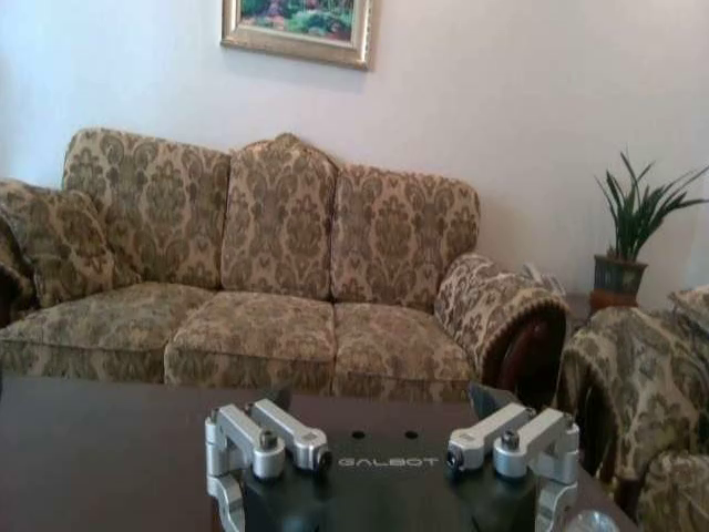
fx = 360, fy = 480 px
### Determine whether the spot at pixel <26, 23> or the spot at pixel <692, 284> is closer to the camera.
spot at pixel <26, 23>

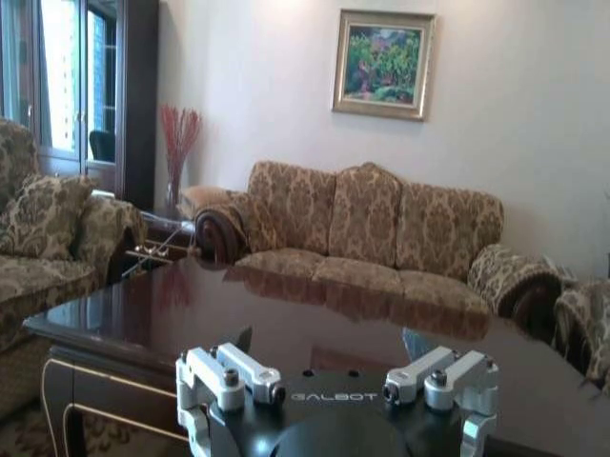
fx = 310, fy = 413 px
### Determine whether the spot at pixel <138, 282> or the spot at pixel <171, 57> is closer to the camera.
spot at pixel <138, 282>

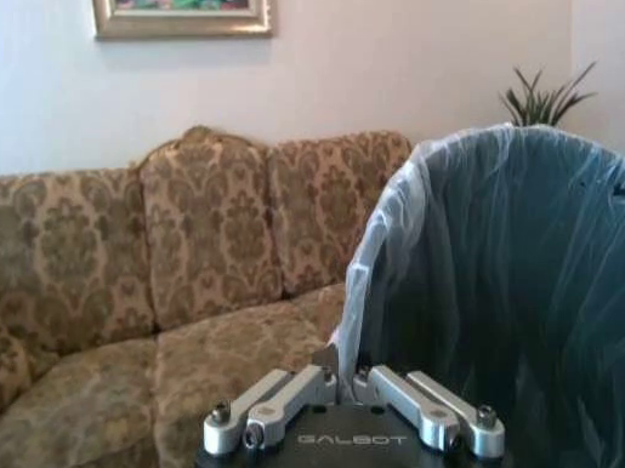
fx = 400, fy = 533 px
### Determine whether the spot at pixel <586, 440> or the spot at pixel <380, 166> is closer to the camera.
spot at pixel <586, 440>

